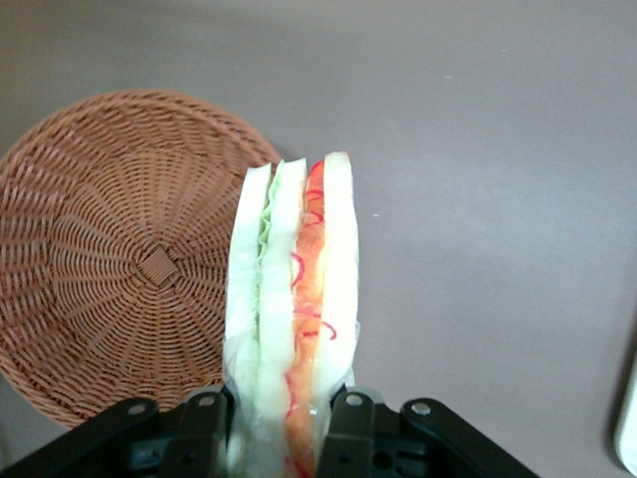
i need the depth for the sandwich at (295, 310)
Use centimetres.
12.5 cm

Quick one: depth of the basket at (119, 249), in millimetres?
349 mm

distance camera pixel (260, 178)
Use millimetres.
166 mm

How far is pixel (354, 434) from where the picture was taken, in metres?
0.095 m

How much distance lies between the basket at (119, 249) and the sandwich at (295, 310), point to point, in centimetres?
28.5 cm

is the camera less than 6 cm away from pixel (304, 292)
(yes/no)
No

